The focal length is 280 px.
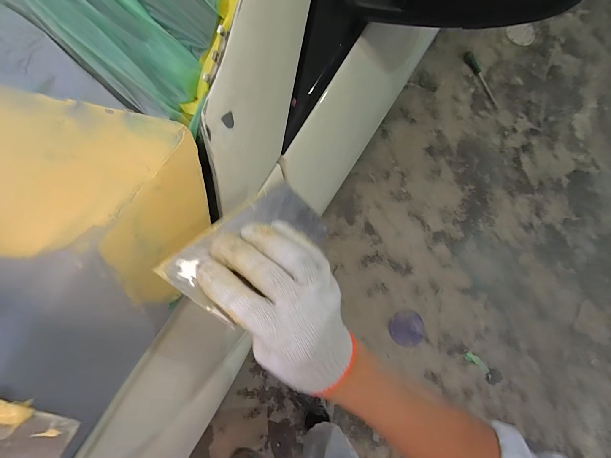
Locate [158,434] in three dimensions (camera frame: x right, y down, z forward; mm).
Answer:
(-211, 295, 398)

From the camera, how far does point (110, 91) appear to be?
0.249m

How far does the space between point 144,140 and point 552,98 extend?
175.8cm

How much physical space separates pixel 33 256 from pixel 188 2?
0.241m

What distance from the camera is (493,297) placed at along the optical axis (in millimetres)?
1179

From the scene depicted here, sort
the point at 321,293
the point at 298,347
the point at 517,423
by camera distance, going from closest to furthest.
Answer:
the point at 298,347 < the point at 321,293 < the point at 517,423

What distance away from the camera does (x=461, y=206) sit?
1226 millimetres

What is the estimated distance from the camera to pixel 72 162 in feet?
0.741

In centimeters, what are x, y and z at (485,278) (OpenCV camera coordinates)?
(78.2, 21.7, 120.6)

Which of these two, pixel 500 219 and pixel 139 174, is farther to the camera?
pixel 500 219

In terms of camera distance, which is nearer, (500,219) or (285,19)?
(285,19)

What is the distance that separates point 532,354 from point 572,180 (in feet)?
2.657

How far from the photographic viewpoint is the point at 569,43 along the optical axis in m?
1.507

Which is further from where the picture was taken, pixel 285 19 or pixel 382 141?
pixel 382 141

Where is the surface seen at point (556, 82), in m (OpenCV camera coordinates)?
(1.179, -0.691, 1.307)

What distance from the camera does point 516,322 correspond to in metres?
1.153

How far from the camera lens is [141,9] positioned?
0.240 metres

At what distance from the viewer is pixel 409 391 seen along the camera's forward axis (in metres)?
1.070

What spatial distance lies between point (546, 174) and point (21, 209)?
1.682m

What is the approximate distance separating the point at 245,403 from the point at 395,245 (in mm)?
854

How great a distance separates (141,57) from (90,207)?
0.143 meters

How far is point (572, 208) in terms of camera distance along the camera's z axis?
1236 millimetres

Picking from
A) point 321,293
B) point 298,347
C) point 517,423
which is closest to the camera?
point 298,347
